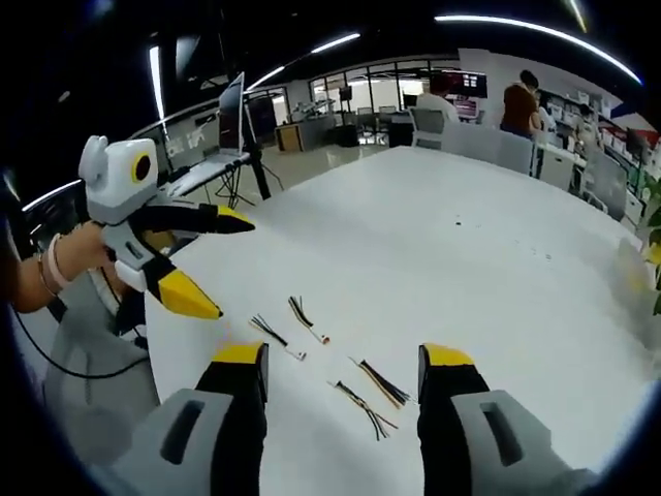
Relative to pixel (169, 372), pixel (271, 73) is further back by 167.0 inches.
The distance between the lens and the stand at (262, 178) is 29.3 inches.
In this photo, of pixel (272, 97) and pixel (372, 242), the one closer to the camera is pixel (372, 242).
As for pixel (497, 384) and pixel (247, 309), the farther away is pixel (247, 309).
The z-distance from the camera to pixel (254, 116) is 189.9 inches.
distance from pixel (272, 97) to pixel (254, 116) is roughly 35.1 inches
